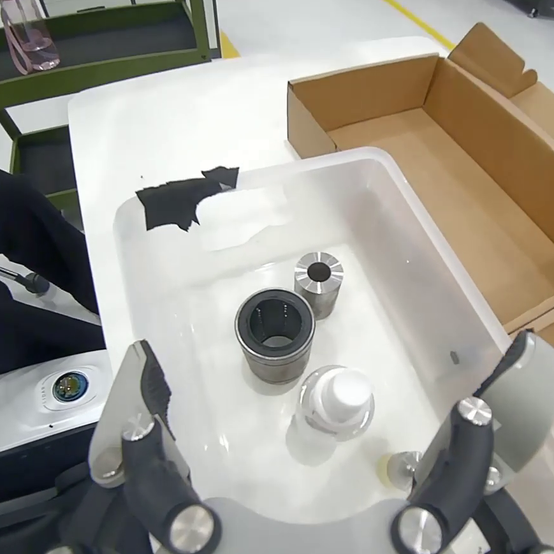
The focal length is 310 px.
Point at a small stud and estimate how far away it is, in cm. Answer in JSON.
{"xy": [401, 468], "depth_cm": 19.1}
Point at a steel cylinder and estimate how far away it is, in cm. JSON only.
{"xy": [319, 284], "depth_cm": 23.4}
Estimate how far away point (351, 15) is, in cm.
183.4
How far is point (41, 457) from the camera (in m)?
0.44
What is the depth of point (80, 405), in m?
0.44
